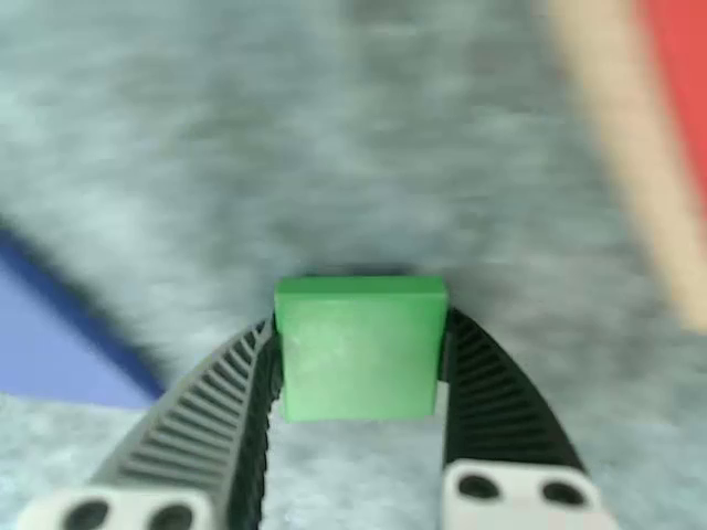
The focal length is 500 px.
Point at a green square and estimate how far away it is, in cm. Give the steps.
Pixel: (361, 336)
Endpoints: (283, 349), (440, 347)
Size in pixels = sqrt((440 - 283)^2 + (349 - 347)^2) = 157 px
Physical size: about 3.5 cm
Distance from the camera = focal length * physical size / size in pixels = 500 * 3.5 / 157 = 11.1 cm
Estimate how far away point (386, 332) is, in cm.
10.8
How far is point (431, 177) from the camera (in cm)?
10.0
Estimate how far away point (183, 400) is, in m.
0.093
